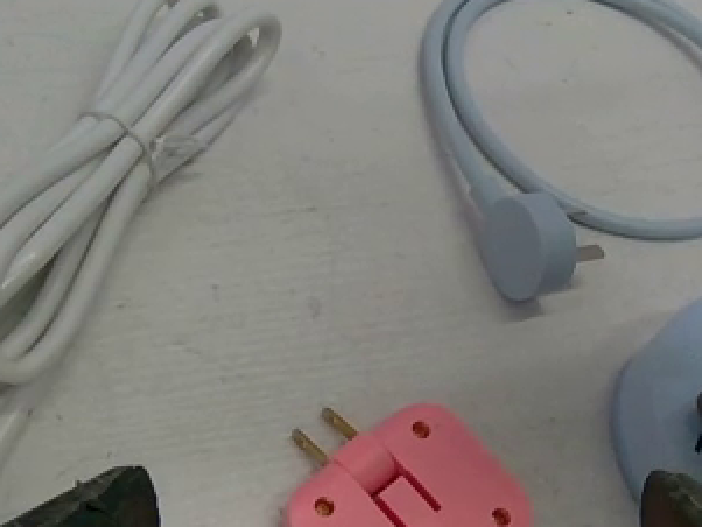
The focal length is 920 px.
Distance of pixel [381, 145] relative to pixel [101, 290]? In cm, please. No need to be exact. -> 12 centimetres
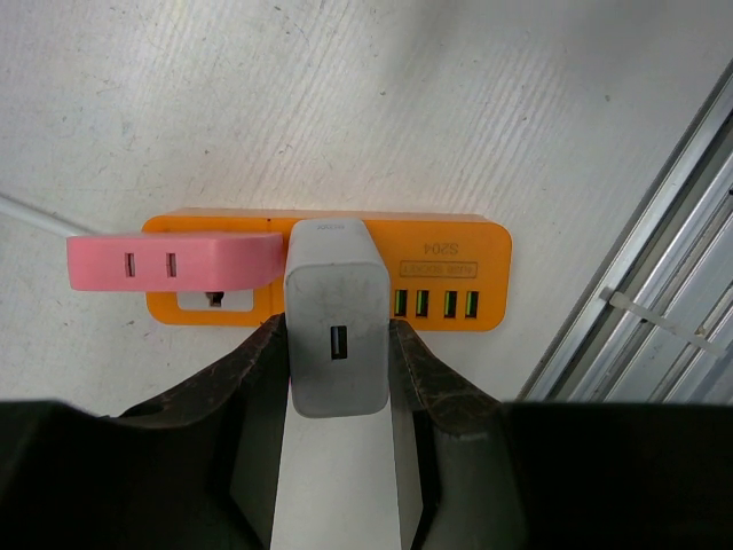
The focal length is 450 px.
Distance of pixel [338, 131] relative to pixel [330, 283]? In cm, please. No need to be exact. -> 10 centimetres
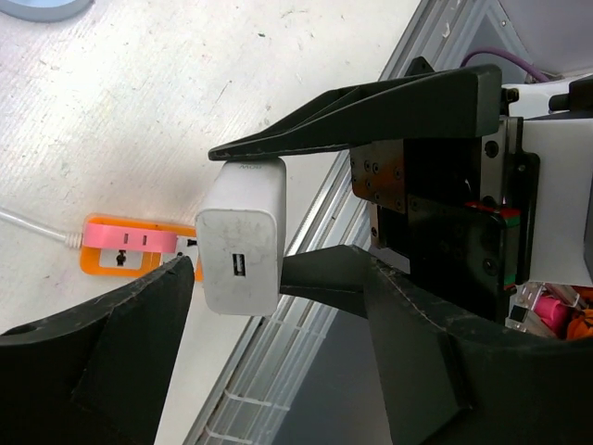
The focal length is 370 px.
Distance of pixel [177, 325] relative to pixel [441, 50]? In cm, please. No need to be exact. -> 55 centimetres
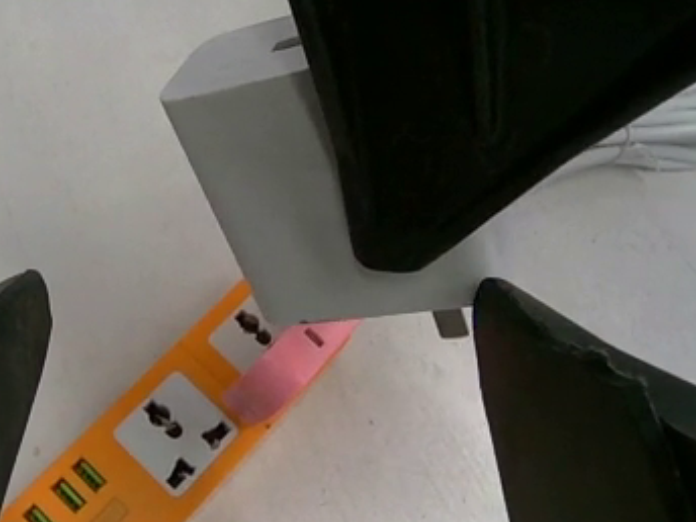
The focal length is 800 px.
Distance of pixel [221, 458] relative to pixel [340, 496]? In cm, please. No need to be exact. -> 6 centimetres
